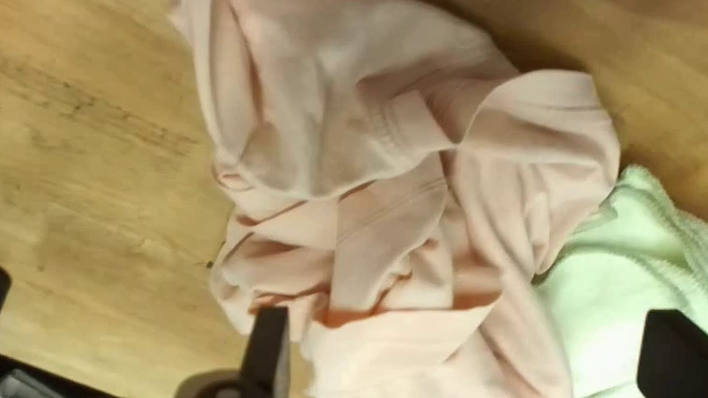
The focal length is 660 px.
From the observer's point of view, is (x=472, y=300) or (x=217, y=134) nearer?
(x=217, y=134)

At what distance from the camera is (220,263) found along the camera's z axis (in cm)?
36.1

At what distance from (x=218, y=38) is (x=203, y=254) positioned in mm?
150

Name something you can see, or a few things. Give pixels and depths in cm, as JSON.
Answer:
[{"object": "green shirt", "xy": [627, 300], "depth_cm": 32.8}, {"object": "pink shirt", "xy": [384, 138], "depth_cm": 26.6}]

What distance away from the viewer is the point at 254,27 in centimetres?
26.8

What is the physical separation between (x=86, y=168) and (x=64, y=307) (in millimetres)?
111

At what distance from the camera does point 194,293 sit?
394 mm

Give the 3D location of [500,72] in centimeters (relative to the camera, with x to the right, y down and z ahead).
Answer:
(6.3, -5.4, 28.8)

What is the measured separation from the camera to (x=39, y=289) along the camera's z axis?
394 millimetres

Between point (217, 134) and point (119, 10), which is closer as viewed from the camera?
point (217, 134)

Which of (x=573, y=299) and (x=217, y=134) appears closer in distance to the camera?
(x=217, y=134)

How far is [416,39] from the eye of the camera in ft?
0.91

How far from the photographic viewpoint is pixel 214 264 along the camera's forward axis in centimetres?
36.6

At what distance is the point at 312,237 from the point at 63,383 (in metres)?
0.97

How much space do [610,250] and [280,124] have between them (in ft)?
0.57

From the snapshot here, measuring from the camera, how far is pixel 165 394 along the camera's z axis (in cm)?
45.2

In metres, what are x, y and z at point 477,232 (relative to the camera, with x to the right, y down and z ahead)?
(0.056, 0.015, 0.297)

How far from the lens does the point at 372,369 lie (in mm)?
304
